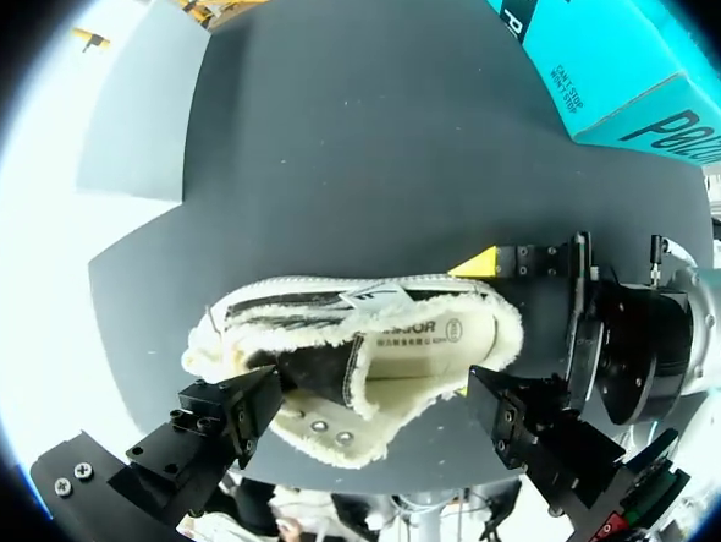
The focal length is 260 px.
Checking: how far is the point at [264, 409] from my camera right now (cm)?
8.4 cm from the camera.

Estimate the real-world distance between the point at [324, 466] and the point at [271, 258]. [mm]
The distance is about 235 mm.

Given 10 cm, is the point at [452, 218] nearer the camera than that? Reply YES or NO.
NO

